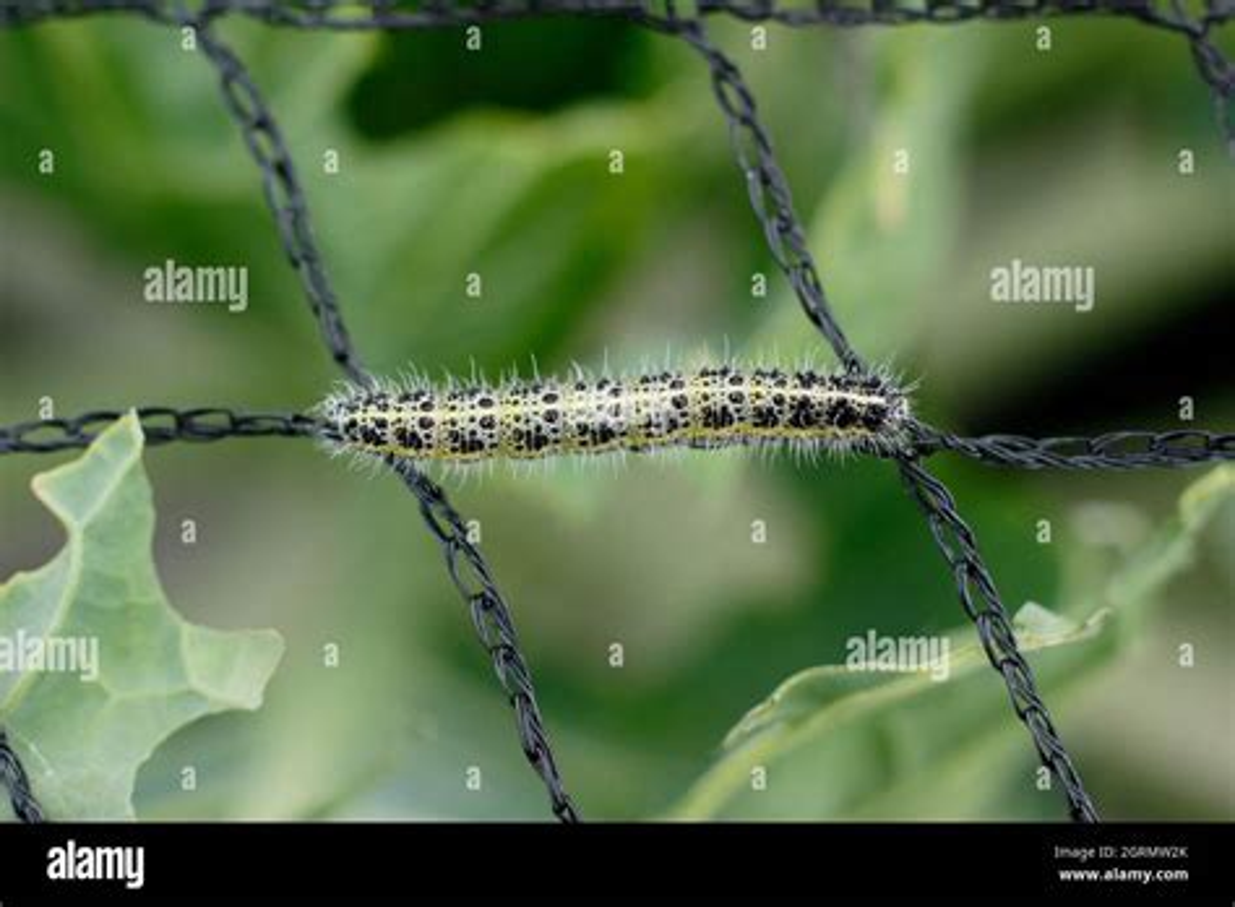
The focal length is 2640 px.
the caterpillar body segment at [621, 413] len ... 3.7 cm
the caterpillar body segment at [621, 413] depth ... 16.7 cm
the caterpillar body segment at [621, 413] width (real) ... 0.4 cm
